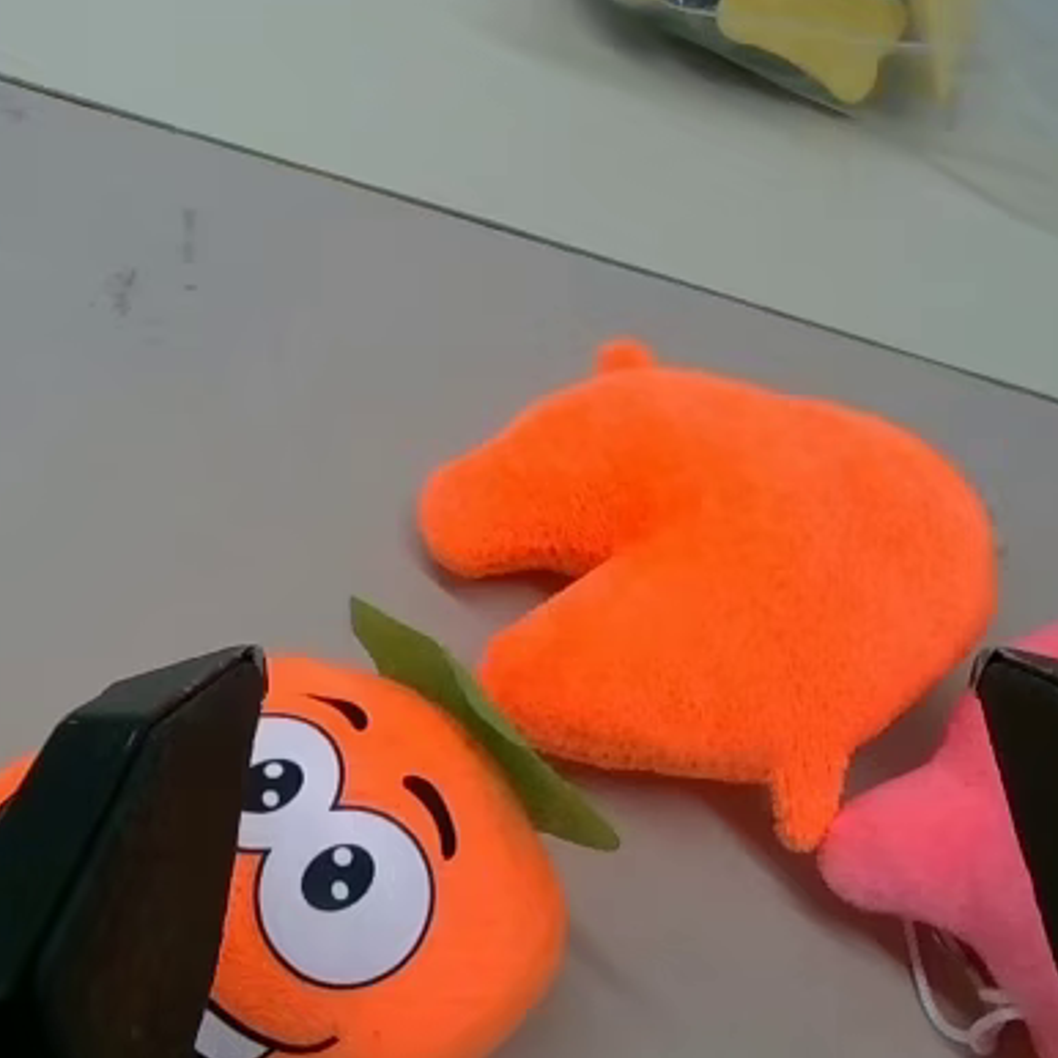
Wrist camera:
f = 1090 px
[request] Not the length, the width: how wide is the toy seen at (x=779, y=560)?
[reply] Probably around 106 mm.
